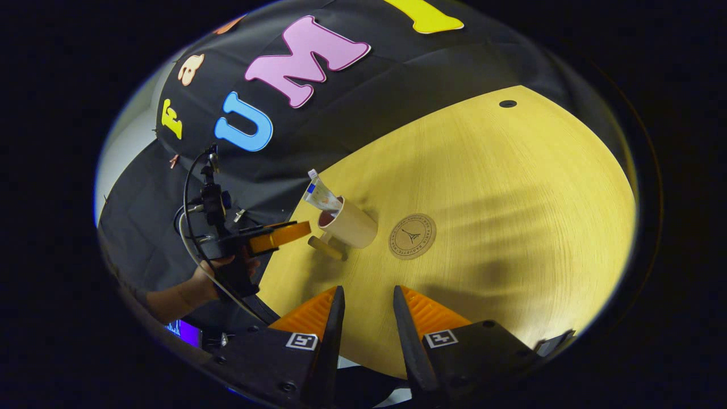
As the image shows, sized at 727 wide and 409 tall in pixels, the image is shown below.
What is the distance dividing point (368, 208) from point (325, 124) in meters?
0.42

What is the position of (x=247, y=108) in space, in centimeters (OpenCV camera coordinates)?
(-45.7, -45.2, 50.4)

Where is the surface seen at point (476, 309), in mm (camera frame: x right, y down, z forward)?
(130, 130, 153)

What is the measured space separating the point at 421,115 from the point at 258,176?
890mm

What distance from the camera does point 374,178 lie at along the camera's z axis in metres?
0.52

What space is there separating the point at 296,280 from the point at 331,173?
558mm

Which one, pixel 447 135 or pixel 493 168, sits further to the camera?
pixel 447 135

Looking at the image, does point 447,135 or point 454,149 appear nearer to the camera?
point 454,149

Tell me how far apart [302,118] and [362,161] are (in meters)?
0.30

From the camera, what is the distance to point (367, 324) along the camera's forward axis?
242mm

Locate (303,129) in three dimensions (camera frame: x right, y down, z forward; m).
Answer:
(-0.235, -0.356, 0.626)

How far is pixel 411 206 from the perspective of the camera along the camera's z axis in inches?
13.50

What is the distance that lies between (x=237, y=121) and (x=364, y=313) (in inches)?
34.60

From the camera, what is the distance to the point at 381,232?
14.12 inches

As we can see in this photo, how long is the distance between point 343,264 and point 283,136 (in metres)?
0.63

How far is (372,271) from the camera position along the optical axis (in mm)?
311

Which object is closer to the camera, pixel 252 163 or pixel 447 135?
pixel 447 135

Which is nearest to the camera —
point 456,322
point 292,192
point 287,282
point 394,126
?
point 456,322

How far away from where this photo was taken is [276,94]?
0.46m

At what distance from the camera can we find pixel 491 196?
22.5 centimetres

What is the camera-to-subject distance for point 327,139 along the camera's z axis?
0.67 meters

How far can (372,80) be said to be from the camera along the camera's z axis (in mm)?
420

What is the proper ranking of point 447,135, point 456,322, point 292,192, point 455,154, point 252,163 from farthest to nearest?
point 292,192 > point 252,163 > point 447,135 > point 455,154 > point 456,322
